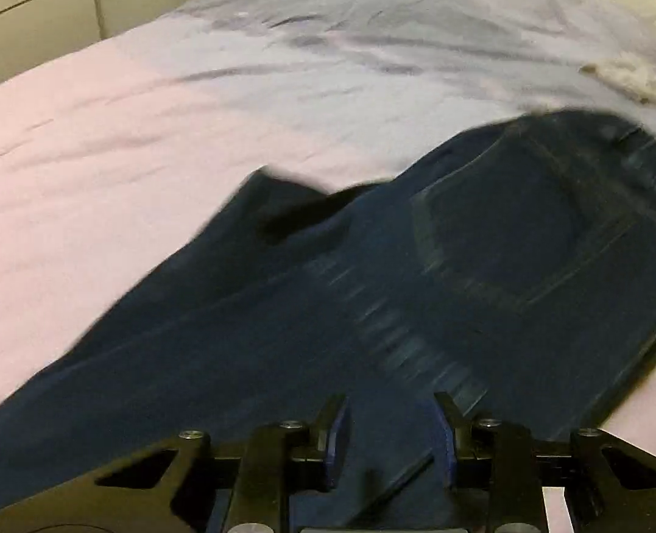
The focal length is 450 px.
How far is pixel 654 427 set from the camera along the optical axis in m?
0.180

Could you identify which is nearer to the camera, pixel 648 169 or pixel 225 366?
pixel 225 366

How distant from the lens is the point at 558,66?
0.603m

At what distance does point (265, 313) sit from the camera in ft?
0.765

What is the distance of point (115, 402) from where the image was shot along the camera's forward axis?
19.2 cm

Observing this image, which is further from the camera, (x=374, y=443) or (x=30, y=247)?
(x=30, y=247)

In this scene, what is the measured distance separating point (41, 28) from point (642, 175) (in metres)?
2.065

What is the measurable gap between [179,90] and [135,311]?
469mm

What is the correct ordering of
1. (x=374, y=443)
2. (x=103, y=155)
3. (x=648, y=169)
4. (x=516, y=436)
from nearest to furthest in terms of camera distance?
(x=516, y=436) < (x=374, y=443) < (x=648, y=169) < (x=103, y=155)

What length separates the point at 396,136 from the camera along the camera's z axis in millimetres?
439

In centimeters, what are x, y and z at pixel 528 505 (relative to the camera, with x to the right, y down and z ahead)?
(3.1, 3.8, 5.9)

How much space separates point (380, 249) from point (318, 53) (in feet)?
1.700

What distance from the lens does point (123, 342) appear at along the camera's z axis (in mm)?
213

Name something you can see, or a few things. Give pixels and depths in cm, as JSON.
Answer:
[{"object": "jeans", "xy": [446, 263], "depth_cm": 26.1}, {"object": "stitched back pocket", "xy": [532, 232], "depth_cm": 27.0}]

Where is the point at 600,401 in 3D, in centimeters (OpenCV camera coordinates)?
(13.5, 6.7, 18.9)

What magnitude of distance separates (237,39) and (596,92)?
0.618 m

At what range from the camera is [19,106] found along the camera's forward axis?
0.642 m

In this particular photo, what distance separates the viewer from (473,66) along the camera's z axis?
0.598 metres
